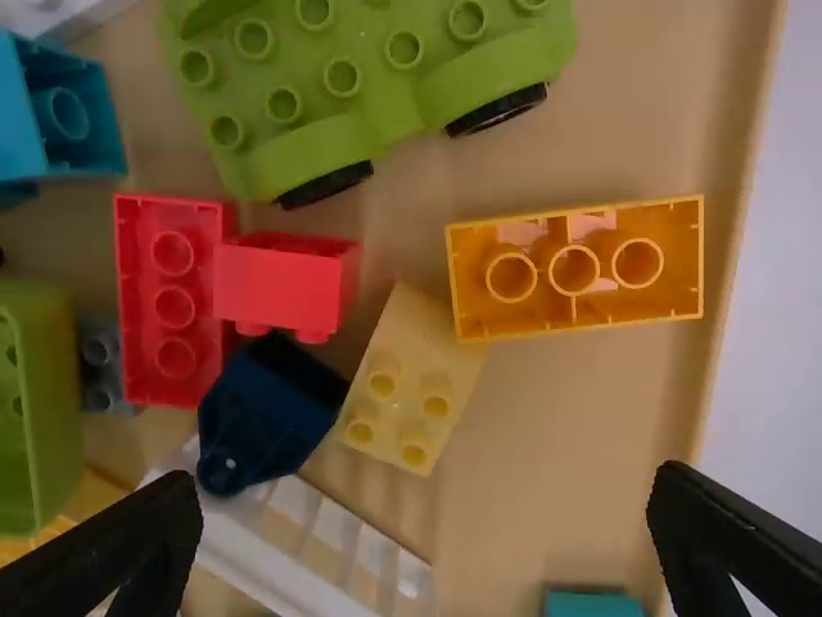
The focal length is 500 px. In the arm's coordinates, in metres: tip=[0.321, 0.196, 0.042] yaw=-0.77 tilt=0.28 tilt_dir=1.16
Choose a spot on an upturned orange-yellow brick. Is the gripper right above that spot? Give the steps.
Upturned orange-yellow brick: at (642, 264)
Where the gripper would land: (441, 403)
Error right in the picture ≈ 0.054 m
Error up in the picture ≈ 0.038 m
Picture right, in the arm's axes = (cos(yaw), sin(yaw)) = (cos(-0.77), sin(-0.77)) = (0.718, -0.696)
Picture up, in the arm's axes = (-sin(yaw), cos(yaw)) = (0.696, 0.718)
Move = error right × picture right + error up × picture up = 0.054 × (0.718, -0.696) + 0.038 × (0.696, 0.718) = (0.065, -0.010) m
Target = tip + move = (0.321, 0.196) + (0.065, -0.010) = (0.386, 0.186) m
Length of the move = √(0.065² + (-0.010)²) = 0.066 m
Lined up (within 0.02 m)? 0.066 ≥ 0.02, so no
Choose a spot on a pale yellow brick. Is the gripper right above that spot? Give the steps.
Pale yellow brick: at (409, 366)
Where the gripper would land: (441, 403)
Error right in the picture ≈ -0.009 m
Error up in the picture ≈ 0.009 m
Picture right, in the arm's axes = (cos(yaw), sin(yaw)) = (cos(-0.77), sin(-0.77)) = (0.718, -0.696)
Picture up, in the arm's axes = (-sin(yaw), cos(yaw)) = (0.696, 0.718)
Move = error right × picture right + error up × picture up = -0.009 × (0.718, -0.696) + 0.009 × (0.696, 0.718) = (0.000, 0.013) m
Target = tip + move = (0.321, 0.196) + (0.000, 0.013) = (0.321, 0.209) m
Length of the move = √(0.000² + 0.013²) = 0.013 m
Lined up (within 0.02 m)? 0.013 < 0.02, so yes
